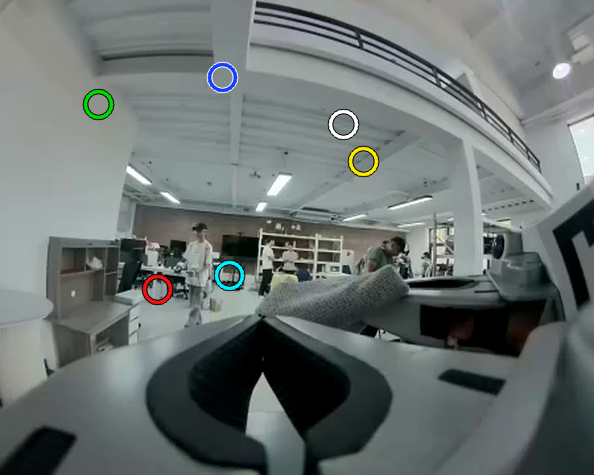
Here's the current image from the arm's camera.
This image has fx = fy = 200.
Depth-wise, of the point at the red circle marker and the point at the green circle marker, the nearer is the point at the green circle marker.
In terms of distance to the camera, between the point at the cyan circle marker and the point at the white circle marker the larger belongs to the point at the cyan circle marker.
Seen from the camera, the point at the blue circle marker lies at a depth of 1.16 m.
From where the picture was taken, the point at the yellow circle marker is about 2.97 m away.
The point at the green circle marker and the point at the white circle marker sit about 2.60 m from each other.
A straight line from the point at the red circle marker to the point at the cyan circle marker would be 1.85 m long.
